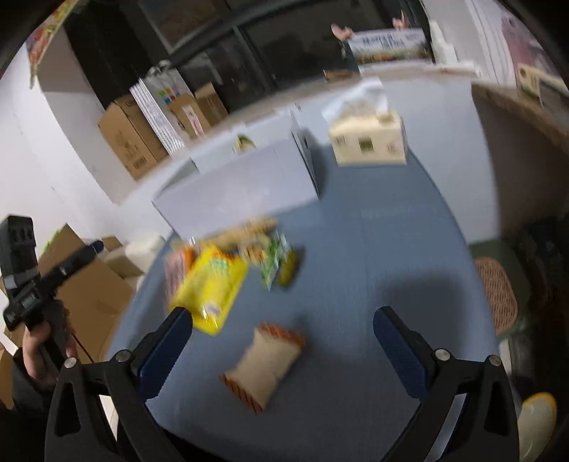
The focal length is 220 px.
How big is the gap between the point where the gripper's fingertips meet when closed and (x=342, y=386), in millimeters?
103

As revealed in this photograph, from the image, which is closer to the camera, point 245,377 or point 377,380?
point 377,380

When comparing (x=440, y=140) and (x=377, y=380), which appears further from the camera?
(x=440, y=140)

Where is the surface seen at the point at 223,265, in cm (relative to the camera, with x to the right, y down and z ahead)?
(-7.9, 2.8, 29.5)

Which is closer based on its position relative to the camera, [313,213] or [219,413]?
[219,413]

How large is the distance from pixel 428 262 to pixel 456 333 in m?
0.085

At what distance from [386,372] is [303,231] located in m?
0.214

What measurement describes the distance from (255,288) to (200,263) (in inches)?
4.03

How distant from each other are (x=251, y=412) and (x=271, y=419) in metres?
0.022

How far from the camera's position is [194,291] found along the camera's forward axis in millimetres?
285

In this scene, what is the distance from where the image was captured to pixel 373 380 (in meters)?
0.147

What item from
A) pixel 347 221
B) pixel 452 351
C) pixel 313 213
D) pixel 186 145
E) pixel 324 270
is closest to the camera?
pixel 452 351

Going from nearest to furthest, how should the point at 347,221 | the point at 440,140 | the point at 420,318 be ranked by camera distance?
the point at 420,318, the point at 347,221, the point at 440,140

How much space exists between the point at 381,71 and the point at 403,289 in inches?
27.12

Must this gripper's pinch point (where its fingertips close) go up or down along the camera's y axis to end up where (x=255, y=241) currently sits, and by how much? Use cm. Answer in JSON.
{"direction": "up", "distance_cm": 4.3}

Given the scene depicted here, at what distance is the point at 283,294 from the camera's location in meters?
0.252

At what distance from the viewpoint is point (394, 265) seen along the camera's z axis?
213 mm

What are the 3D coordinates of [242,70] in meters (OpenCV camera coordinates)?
(-0.181, -0.841, 0.787)

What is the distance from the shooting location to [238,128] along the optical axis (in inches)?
19.70

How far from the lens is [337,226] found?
0.951 feet

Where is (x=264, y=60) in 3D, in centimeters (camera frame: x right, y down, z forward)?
(-7.3, -86.0, 74.1)

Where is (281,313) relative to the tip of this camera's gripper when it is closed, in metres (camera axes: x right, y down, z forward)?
(0.000, 0.039, 0.105)

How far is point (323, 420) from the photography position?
0.139 meters

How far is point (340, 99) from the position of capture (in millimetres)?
305

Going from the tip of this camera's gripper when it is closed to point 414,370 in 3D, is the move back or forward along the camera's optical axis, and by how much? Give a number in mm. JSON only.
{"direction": "back", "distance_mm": 69}

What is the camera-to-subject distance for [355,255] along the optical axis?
24.6cm

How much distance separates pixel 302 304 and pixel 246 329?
0.072 meters
